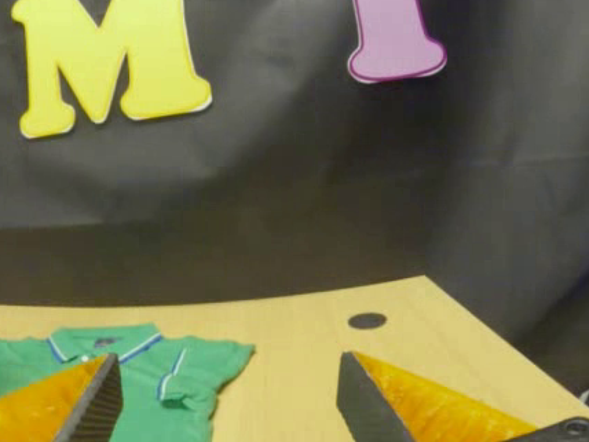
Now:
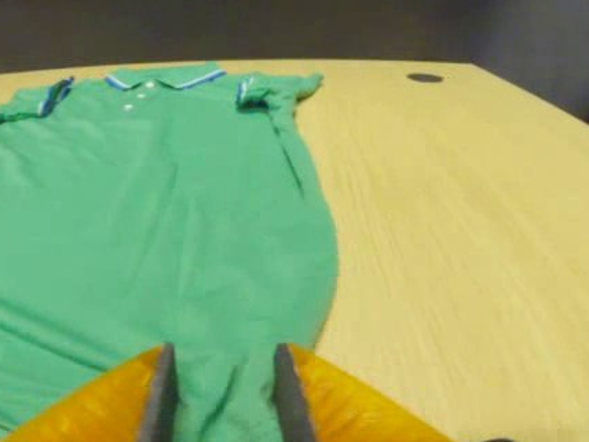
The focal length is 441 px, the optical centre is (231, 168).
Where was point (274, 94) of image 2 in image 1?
[192, 397]
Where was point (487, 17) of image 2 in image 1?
[439, 224]
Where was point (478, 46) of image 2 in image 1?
[431, 253]
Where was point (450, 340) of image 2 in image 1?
out of view
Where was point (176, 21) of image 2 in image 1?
[115, 267]
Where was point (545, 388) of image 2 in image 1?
out of view
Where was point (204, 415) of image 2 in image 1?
out of view
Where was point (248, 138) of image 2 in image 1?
out of view
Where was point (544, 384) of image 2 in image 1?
out of view
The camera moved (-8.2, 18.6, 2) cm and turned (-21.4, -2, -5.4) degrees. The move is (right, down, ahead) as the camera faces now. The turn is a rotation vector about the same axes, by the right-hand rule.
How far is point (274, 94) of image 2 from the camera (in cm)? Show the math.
Same point in image 1: (192, 397)
Lens distortion: too large to triangulate
Estimated depth ≈ 45.1 cm
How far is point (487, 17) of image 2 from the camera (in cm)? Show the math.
Same point in image 1: (439, 224)
Lens distortion: too large to triangulate
Estimated depth ≈ 61.9 cm
